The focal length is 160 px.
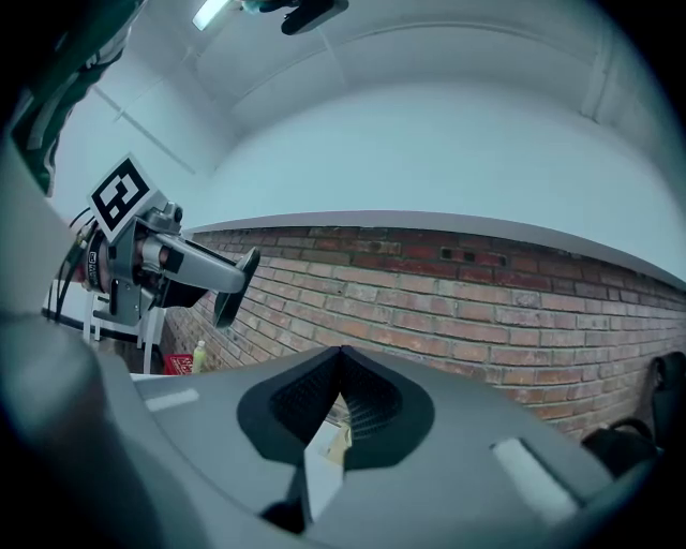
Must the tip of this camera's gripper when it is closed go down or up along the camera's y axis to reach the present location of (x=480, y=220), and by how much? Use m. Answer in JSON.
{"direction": "up", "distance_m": 0.188}

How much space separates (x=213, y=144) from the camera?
147.0cm

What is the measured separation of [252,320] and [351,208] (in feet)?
2.097

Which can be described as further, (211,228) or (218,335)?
(211,228)

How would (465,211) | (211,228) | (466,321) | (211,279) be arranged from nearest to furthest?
(211,279) < (465,211) < (466,321) < (211,228)

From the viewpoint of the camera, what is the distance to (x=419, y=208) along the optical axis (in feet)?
1.349

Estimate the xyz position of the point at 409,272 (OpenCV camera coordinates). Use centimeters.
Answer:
(21.4, 0.8, 50.2)

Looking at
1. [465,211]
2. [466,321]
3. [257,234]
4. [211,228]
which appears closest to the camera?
[465,211]

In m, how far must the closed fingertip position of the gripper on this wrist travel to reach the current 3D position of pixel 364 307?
0.425

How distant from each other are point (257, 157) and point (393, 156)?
1.109 m

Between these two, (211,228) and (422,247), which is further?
(211,228)

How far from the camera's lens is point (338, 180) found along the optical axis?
0.566 m

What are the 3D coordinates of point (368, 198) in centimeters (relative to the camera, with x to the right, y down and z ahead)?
(7.8, -22.6, 48.5)

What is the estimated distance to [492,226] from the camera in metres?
0.354

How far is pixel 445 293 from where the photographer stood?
441 mm

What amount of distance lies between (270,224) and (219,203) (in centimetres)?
71.2

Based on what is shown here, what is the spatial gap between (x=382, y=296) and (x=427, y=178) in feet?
1.317

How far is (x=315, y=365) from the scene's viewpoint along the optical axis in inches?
3.09

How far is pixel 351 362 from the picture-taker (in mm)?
90

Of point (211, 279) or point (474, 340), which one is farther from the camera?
point (474, 340)

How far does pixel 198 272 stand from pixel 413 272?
520 mm

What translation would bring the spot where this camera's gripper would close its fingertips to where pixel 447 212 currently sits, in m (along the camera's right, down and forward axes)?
(0.285, -0.207, 0.271)

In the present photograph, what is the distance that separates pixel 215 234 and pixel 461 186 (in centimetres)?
160.8

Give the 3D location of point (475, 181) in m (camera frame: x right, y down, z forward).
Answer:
(0.395, -0.265, 0.371)

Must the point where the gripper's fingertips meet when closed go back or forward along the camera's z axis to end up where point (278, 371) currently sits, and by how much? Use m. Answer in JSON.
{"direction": "back", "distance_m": 0.039}

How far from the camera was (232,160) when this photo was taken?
138.9 cm

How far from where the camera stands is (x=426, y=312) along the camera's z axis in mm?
446
